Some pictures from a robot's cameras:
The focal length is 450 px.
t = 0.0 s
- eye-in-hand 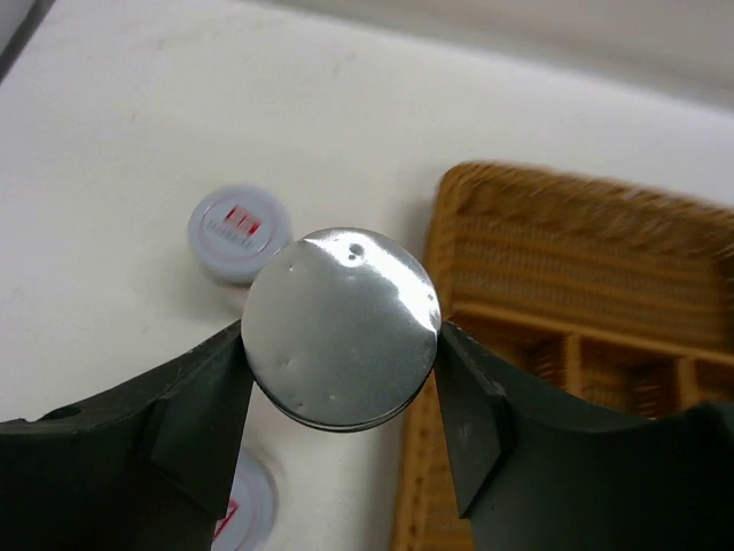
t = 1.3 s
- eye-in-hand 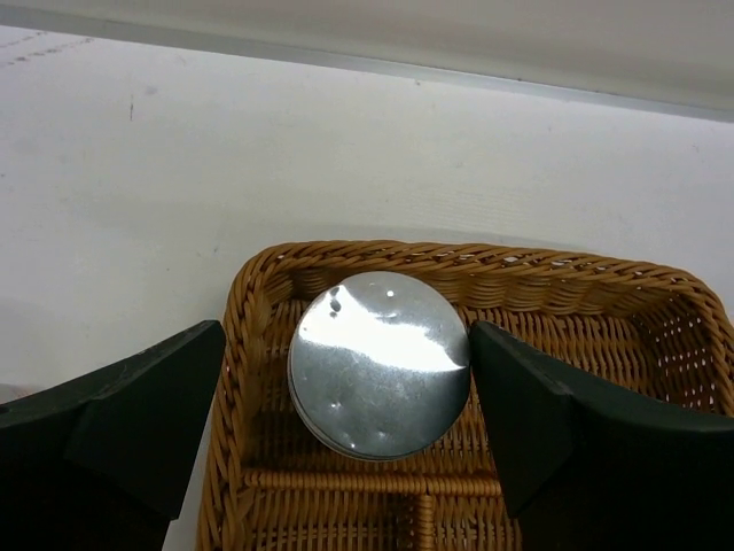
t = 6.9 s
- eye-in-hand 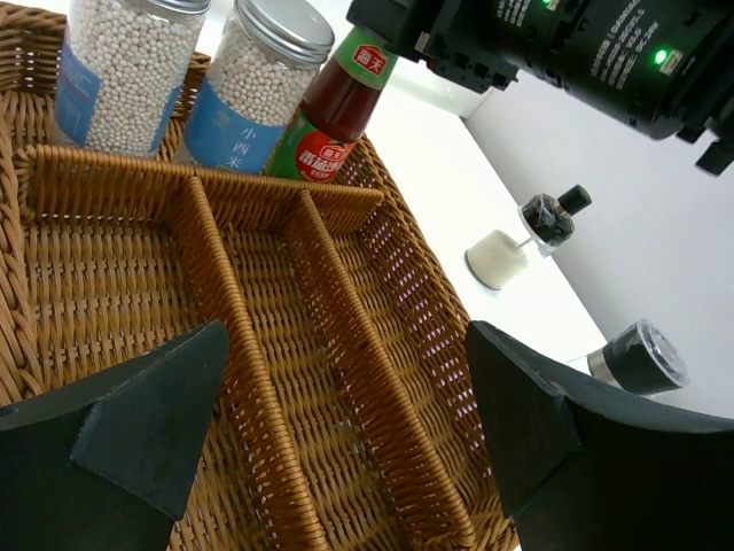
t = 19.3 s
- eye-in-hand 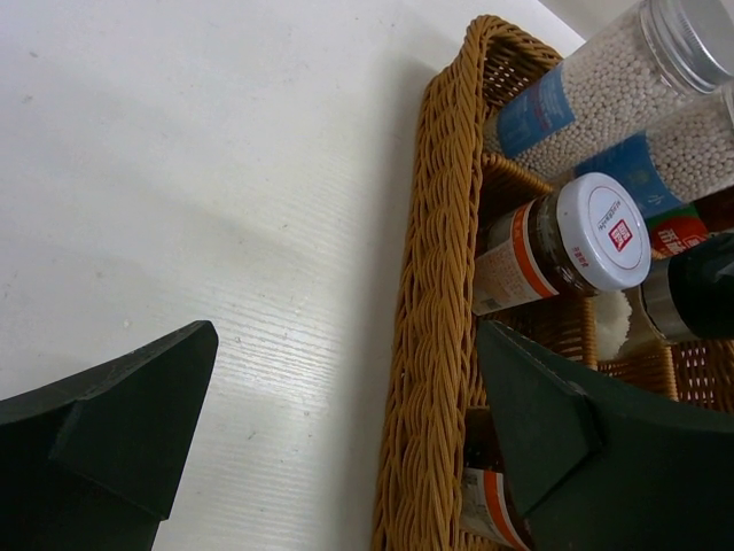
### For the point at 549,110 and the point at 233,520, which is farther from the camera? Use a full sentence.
Comparing how far the point at 549,110 and the point at 233,520 are from the camera, the farther is the point at 549,110.

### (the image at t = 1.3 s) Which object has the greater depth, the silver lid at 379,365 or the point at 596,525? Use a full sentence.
From the camera's viewpoint, the farther of the silver lid at 379,365 and the point at 596,525 is the silver lid at 379,365.

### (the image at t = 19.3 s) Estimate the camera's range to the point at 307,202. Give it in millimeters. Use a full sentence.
Seen from the camera, the point at 307,202 lies at a depth of 259 mm.

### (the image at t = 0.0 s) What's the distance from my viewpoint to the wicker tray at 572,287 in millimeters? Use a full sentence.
Seen from the camera, the wicker tray at 572,287 lies at a depth of 379 mm.

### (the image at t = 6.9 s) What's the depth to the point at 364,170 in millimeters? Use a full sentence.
From the lens, the point at 364,170 is about 413 mm away.

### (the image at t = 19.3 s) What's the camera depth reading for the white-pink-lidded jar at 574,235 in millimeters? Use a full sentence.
The white-pink-lidded jar at 574,235 has a depth from the camera of 210 mm.

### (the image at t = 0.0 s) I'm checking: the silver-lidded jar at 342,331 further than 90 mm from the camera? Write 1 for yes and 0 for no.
1

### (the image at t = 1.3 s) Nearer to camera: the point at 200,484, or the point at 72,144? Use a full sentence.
Of the point at 200,484 and the point at 72,144, the lower depth value goes to the point at 200,484.

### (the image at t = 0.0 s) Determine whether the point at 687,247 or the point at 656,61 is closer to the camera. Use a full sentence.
Between the point at 687,247 and the point at 656,61, the one that comes first in depth is the point at 687,247.

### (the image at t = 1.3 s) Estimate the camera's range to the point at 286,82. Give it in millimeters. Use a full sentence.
The point at 286,82 is at a depth of 360 mm.

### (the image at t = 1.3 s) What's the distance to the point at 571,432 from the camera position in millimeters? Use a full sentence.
The camera is separated from the point at 571,432 by 77 mm.

